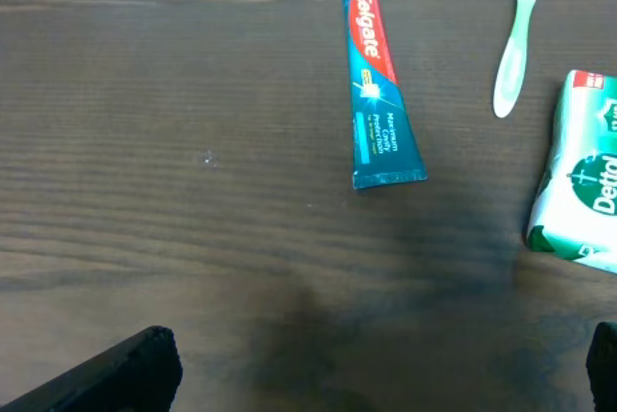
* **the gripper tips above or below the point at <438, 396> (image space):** Above.
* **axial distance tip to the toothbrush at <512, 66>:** 16.4 centimetres.
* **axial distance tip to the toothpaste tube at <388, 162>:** 11.8 centimetres.
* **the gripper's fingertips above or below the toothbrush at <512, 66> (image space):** Below.
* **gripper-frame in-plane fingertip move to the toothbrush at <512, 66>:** Right: 7.4 centimetres; up: 3.3 centimetres.
